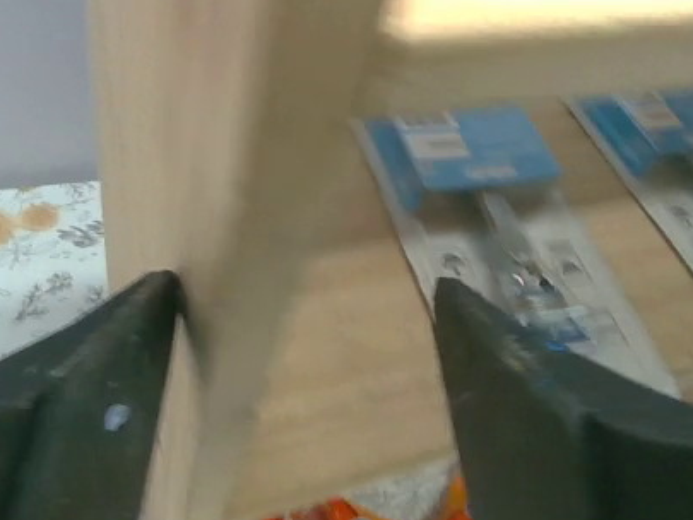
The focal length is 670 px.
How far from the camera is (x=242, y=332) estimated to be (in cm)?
11.9

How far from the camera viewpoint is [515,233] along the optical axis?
0.32 m

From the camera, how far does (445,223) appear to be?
0.34m

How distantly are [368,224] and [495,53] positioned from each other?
0.817ft

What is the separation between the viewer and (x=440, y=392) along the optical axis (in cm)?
28.7

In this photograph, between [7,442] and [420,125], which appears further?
[420,125]

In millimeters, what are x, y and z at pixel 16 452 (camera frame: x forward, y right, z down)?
(72, -36, 21)

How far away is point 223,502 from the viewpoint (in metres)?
0.21

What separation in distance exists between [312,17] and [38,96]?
496 millimetres

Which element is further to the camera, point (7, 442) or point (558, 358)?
point (558, 358)

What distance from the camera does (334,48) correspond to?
71 millimetres

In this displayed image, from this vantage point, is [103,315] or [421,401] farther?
[421,401]

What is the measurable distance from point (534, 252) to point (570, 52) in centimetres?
24.7

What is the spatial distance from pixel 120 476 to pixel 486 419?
2.40 inches

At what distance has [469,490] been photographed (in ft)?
0.41

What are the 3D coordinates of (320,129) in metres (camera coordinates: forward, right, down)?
(0.081, -0.003, -0.016)

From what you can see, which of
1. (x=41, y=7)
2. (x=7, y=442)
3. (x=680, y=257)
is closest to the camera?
(x=7, y=442)

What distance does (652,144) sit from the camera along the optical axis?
38.7cm

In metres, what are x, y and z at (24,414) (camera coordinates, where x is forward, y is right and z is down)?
(0.074, -0.036, 0.017)

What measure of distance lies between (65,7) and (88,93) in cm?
7.9

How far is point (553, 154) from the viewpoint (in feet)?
1.28

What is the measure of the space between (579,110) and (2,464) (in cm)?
40.8

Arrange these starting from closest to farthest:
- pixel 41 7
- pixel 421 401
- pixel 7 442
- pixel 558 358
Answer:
pixel 7 442
pixel 558 358
pixel 421 401
pixel 41 7
